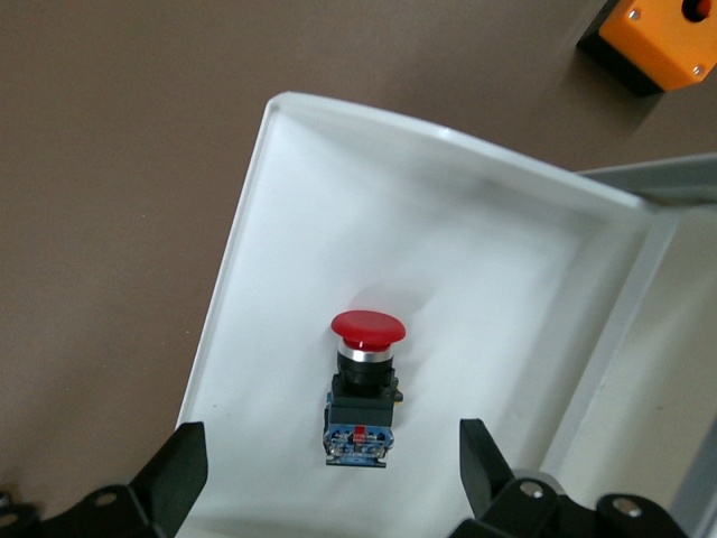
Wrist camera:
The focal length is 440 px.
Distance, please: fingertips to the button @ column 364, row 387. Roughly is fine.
About 6 cm
